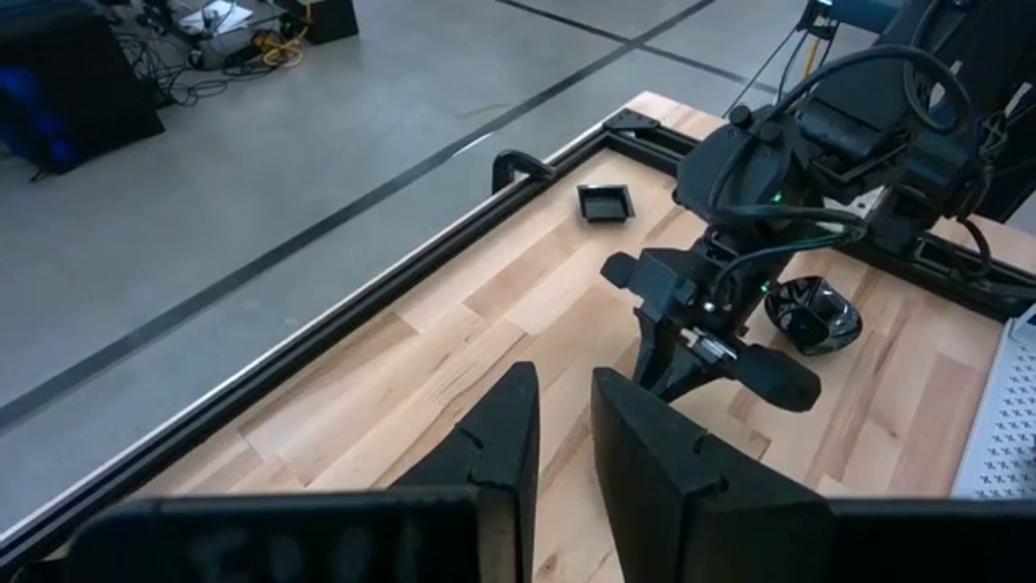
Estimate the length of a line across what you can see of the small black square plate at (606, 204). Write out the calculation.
Physical span ≈ 6.2 cm
Opposite edges: (580, 204), (632, 204)
Span in pixels = 632 − 580 = 52 px
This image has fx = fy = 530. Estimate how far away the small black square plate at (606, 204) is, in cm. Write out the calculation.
Distance = focal length × physical span ÷ span in pixels = 530 × 6.2 ÷ 52 = 63.2 cm
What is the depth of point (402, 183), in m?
2.120
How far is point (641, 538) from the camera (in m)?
0.076
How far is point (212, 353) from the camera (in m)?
1.541
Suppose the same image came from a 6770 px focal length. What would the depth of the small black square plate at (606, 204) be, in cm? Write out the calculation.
Distance = focal length × physical span ÷ span in pixels = 6770 × 6.2 ÷ 52 = 807.2 cm
